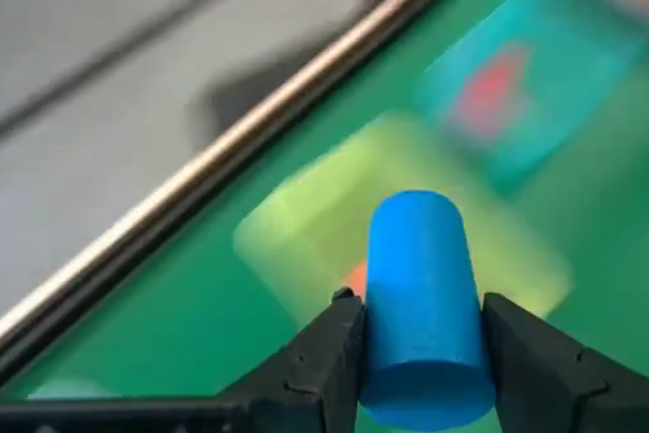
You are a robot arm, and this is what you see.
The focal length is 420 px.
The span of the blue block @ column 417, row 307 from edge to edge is 2.6 centimeters.
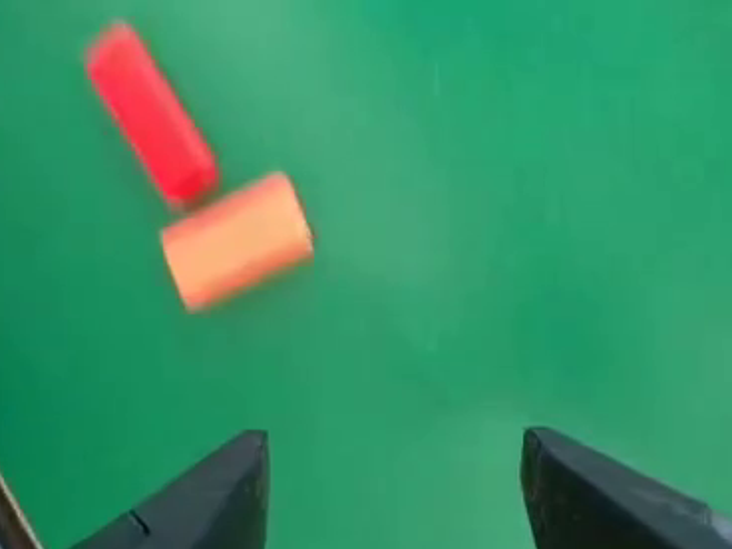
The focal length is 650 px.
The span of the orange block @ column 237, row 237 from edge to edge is 4.5 centimeters.
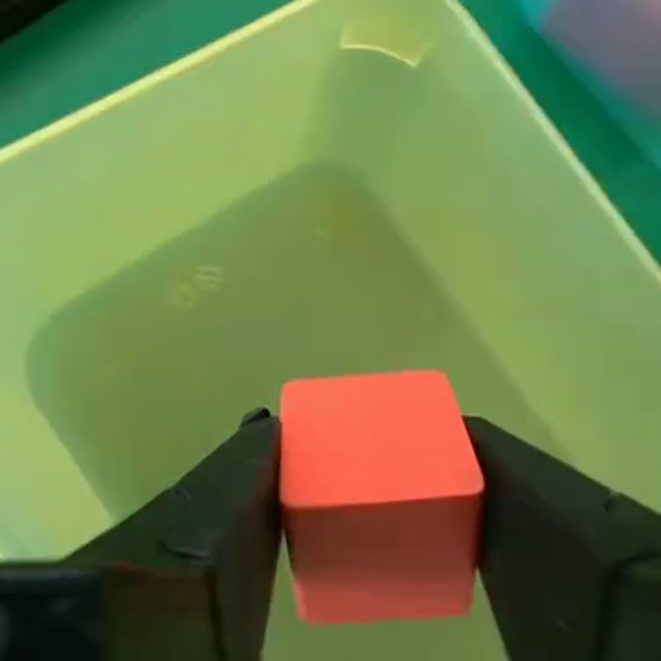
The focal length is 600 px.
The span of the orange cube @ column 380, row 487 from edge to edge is 2.8 centimeters.
